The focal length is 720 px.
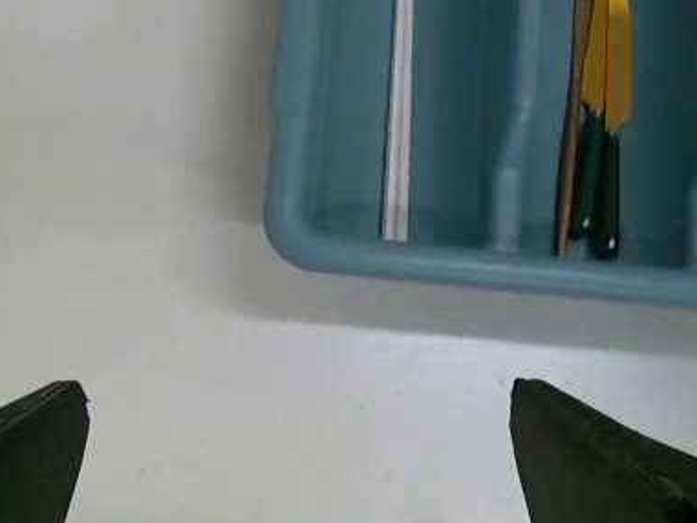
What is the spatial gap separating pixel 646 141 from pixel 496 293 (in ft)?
0.45

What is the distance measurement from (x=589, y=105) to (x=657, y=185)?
69 millimetres

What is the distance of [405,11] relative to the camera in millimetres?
484

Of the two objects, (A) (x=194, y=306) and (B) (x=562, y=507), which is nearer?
(B) (x=562, y=507)

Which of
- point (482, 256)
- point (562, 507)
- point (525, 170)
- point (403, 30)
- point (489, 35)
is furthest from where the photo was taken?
point (403, 30)

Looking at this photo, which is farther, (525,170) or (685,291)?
(525,170)

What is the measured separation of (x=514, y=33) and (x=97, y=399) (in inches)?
12.70

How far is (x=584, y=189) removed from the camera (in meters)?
0.47

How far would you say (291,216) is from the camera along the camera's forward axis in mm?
361

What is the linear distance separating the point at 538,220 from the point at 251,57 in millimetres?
213

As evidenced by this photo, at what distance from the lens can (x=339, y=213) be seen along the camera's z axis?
441mm

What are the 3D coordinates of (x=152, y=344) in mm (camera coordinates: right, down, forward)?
(-120, 51, 431)

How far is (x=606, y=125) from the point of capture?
18.76 inches

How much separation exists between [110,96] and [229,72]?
7.7 cm

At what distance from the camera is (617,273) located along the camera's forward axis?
371mm

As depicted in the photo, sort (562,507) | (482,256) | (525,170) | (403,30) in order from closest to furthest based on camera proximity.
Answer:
(562,507) → (482,256) → (525,170) → (403,30)

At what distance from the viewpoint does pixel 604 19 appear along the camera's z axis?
0.49 metres

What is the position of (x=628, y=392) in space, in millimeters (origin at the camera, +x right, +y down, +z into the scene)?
(179, 84, 458)

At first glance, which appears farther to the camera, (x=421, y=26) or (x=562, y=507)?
(x=421, y=26)

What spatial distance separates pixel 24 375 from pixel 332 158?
22.6 cm

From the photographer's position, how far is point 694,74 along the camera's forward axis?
44.6 centimetres

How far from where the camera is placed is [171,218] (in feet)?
1.47

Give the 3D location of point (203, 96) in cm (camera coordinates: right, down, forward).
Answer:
(-9.3, -10.6, 46.6)
